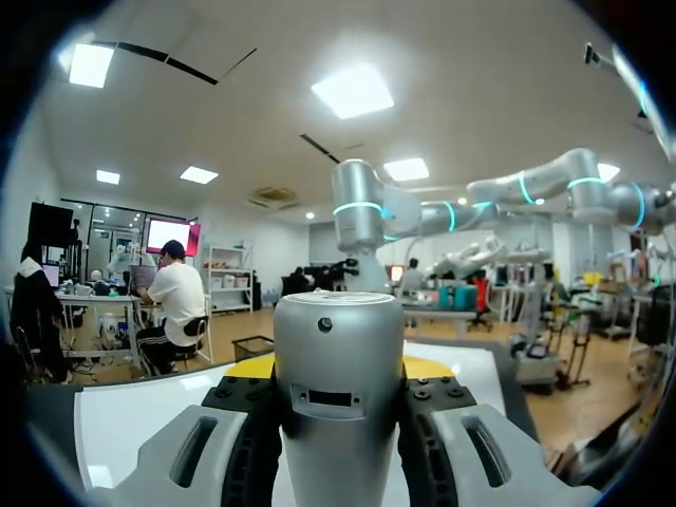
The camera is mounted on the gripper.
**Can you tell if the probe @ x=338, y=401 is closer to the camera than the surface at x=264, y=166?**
yep

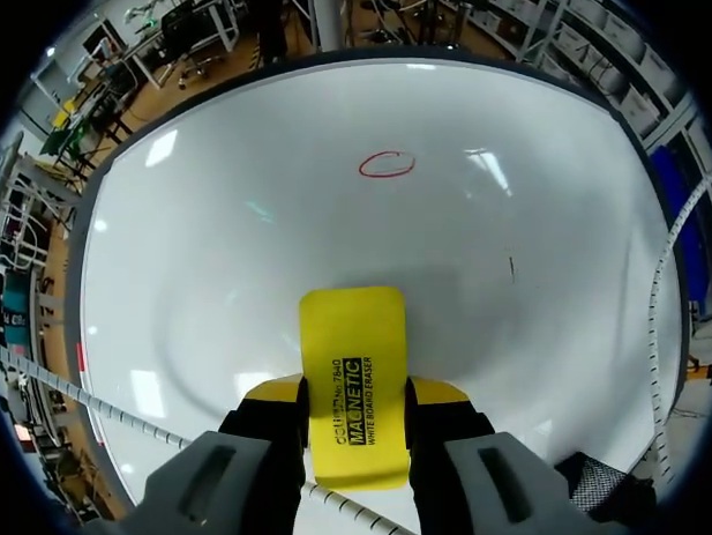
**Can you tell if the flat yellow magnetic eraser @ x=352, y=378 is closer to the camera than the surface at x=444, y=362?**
yep

